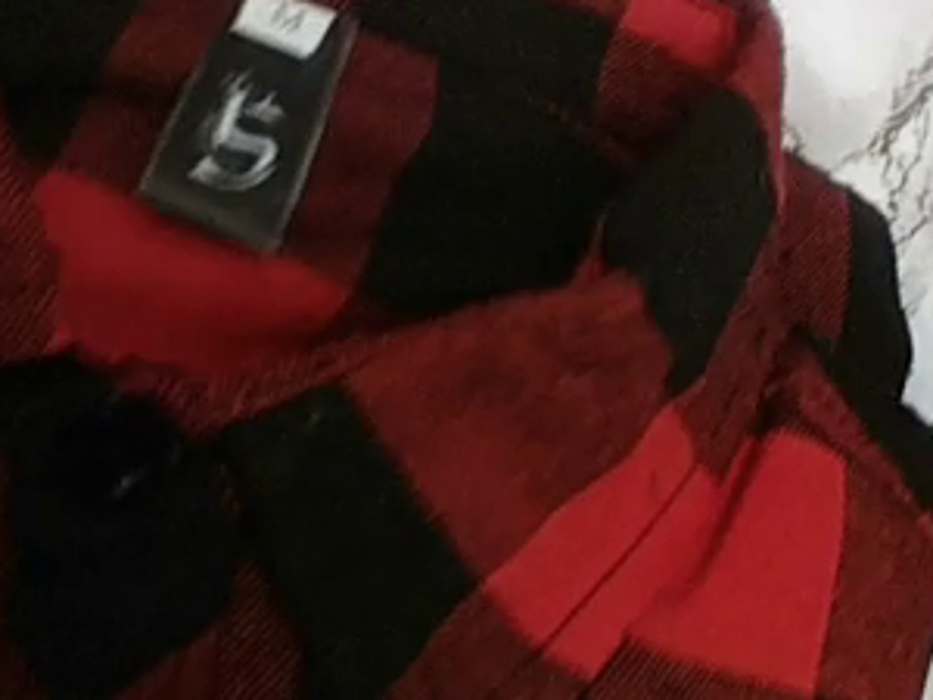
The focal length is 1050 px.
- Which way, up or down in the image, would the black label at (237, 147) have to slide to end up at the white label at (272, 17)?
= up
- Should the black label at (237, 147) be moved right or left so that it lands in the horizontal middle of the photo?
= right
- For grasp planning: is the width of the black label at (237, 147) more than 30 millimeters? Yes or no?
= No
